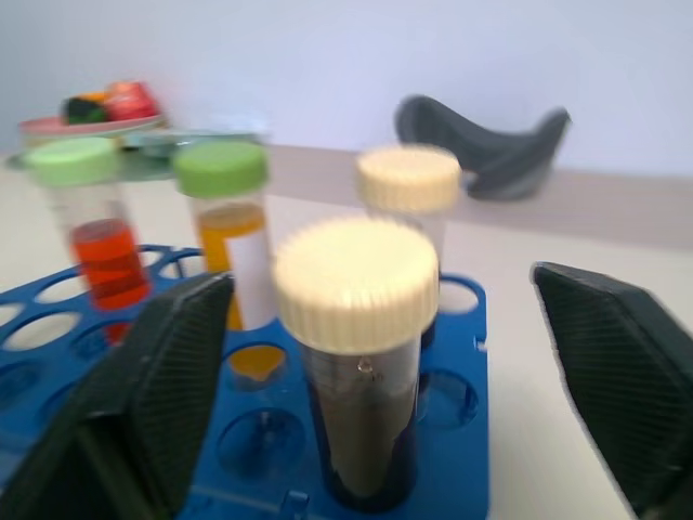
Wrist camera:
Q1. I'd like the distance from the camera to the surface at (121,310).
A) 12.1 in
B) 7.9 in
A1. B) 7.9 in

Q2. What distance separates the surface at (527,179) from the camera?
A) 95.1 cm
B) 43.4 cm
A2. B) 43.4 cm

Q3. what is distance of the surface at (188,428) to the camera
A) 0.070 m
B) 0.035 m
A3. A) 0.070 m

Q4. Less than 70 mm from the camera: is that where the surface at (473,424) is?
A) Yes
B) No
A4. B) No

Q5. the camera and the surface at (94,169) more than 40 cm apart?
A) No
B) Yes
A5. A) No

